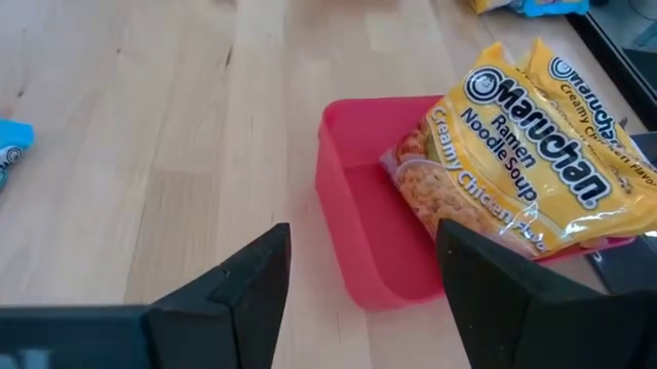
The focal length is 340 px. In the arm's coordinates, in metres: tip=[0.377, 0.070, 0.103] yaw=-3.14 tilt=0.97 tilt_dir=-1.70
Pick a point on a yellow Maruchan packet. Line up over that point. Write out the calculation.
Yellow Maruchan packet: at (496, 168)
Spot straight below the gripper: (311, 318)
Offset right in the image: about 0.099 m
Offset up in the image: about 0.074 m
Image right, in the arm's axes = (cos(yaw), sin(yaw)) = (cos(-3.14), sin(-3.14)) = (-1.000, -0.002)
Image up, in the arm's axes = (-sin(yaw), cos(yaw)) = (0.002, -1.000)
Move = offset right * image right + offset up * image up = 0.099 * (-1.000, -0.002) + 0.074 * (0.002, -1.000) = (-0.099, -0.074) m
Target = tip + move = (0.377, 0.070) + (-0.099, -0.074) = (0.278, -0.004) m
Length of the move = sqrt((-0.099)^2 + (-0.074)^2) = 0.124 m
Already lined up (within 0.02 m)? 0.124 >= 0.02, so no
